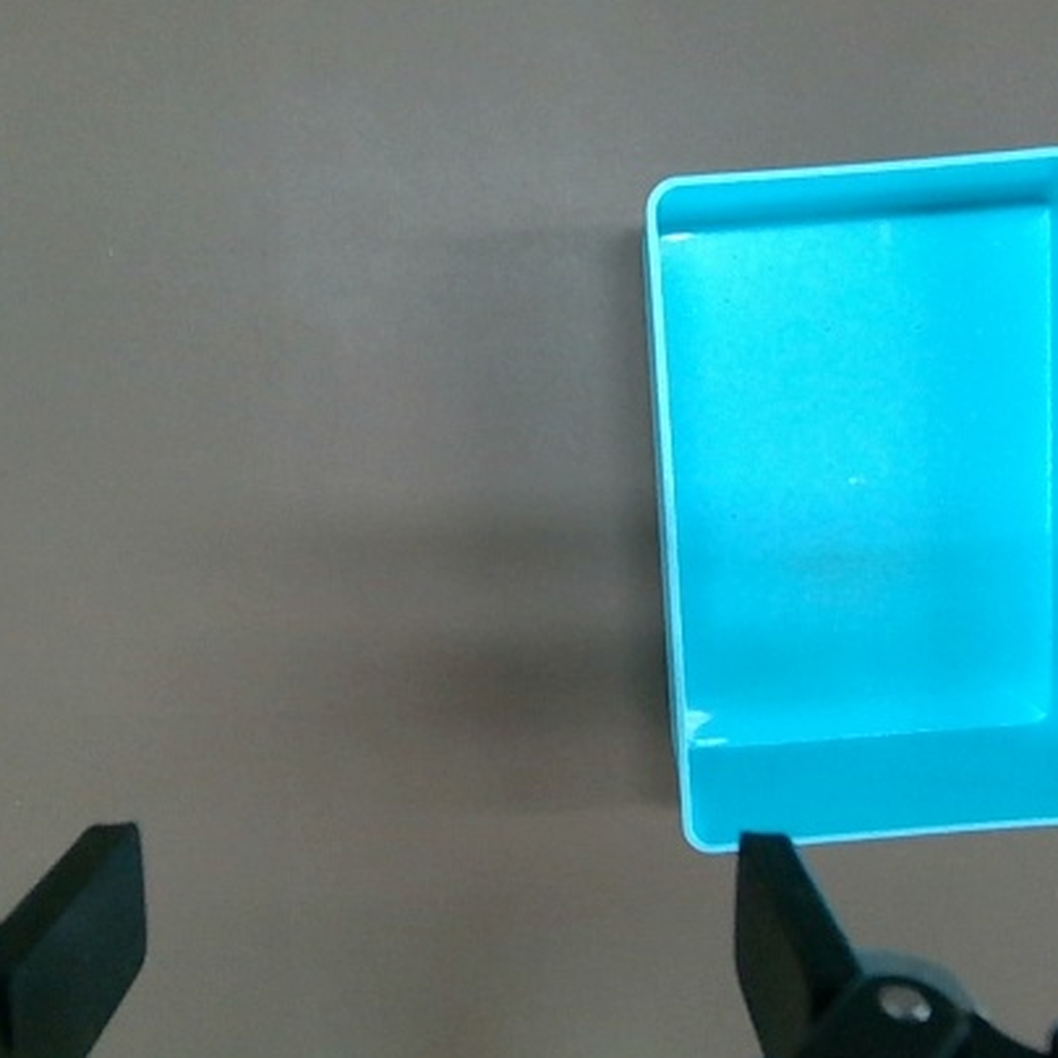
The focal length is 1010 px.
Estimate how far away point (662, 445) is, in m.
0.474
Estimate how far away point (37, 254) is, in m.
0.549
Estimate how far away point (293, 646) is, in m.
0.580
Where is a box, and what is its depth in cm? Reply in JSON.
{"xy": [860, 487], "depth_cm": 56.1}
